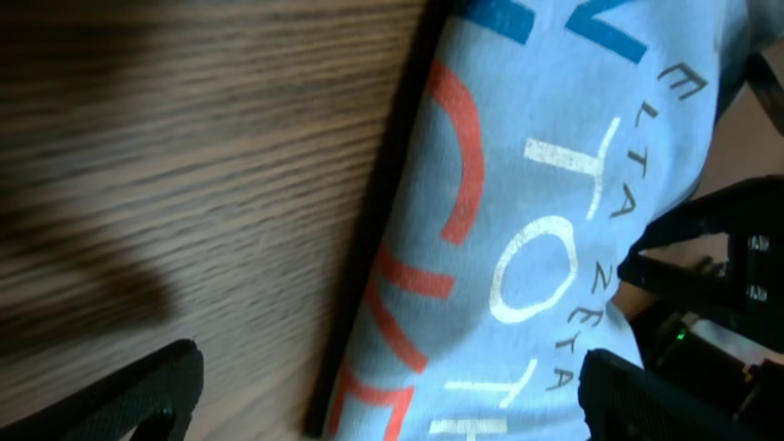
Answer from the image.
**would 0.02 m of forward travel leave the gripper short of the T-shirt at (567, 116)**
Yes.

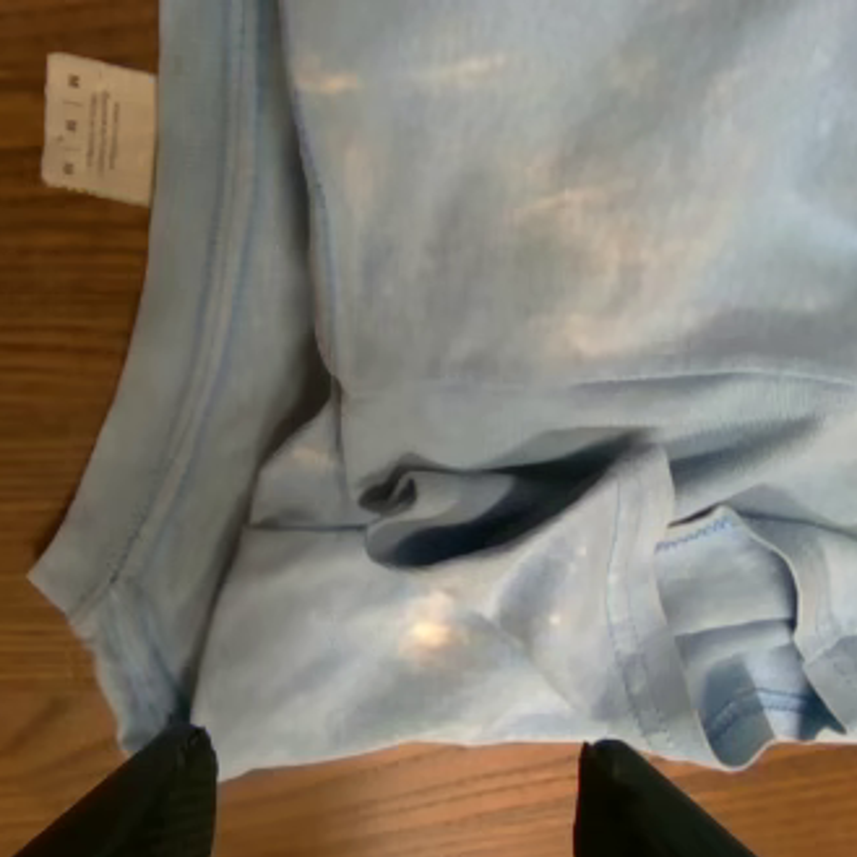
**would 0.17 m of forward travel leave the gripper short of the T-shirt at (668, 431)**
No.

